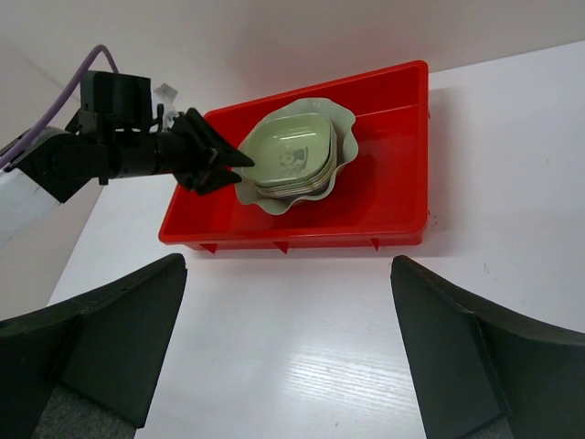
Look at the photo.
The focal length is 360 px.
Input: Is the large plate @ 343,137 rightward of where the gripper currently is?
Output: yep
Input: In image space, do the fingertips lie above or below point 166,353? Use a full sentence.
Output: The fingertips appear above point 166,353 in the image.
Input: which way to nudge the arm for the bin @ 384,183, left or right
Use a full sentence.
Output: Relative to the end effector, the bin @ 384,183 falls on the right.
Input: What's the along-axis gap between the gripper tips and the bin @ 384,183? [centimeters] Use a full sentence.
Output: The forward offset of the bin @ 384,183 from the gripper's fingertips along the gripper's axis is 31.4 cm.
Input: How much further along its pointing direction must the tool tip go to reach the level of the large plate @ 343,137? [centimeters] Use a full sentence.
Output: Projected onto the approach axis, the distance from the fingertips to the large plate @ 343,137 comes to 37.4 cm.
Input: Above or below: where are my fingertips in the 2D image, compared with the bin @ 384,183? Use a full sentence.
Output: The fingertips appear below the bin @ 384,183 in the 2D image.
